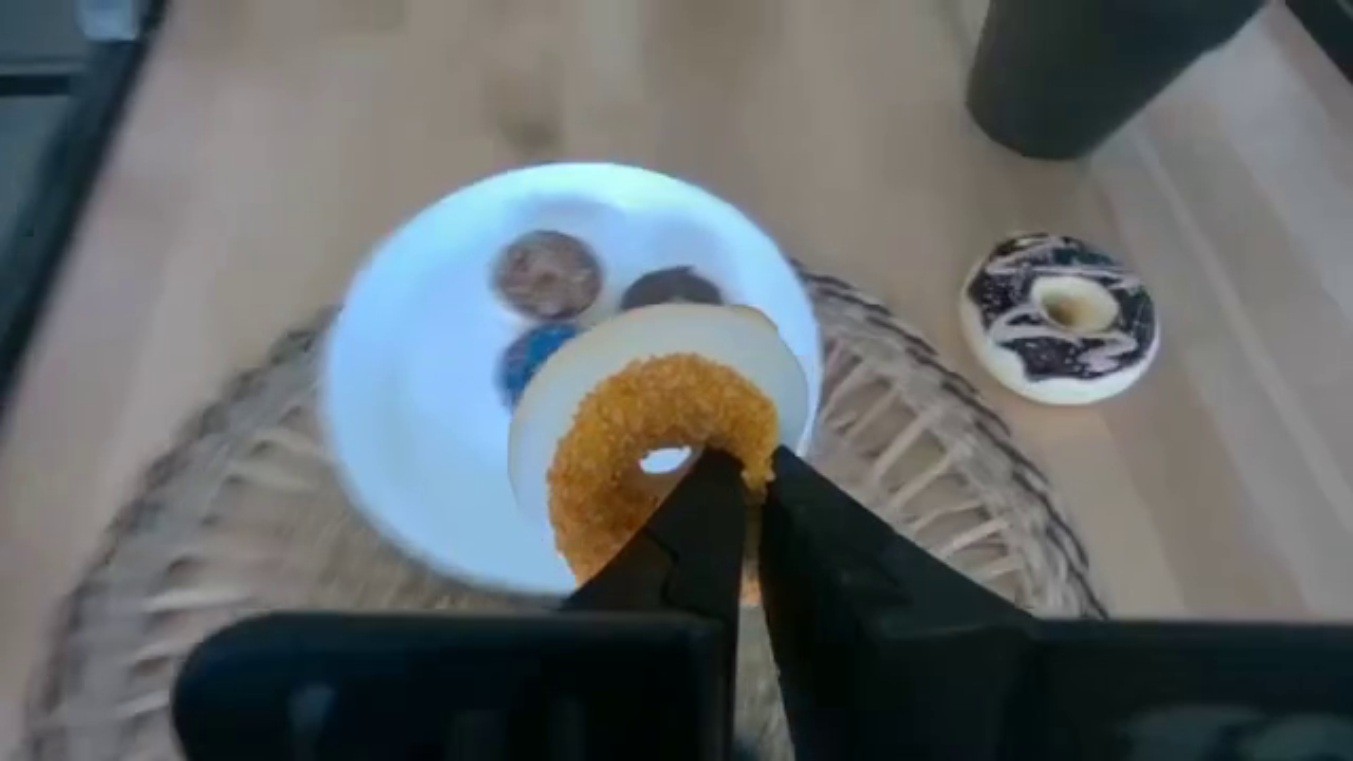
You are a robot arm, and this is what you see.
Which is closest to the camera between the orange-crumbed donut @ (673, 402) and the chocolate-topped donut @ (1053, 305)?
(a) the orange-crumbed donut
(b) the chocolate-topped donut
a

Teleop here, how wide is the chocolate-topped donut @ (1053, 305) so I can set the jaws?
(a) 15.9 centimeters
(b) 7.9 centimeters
b

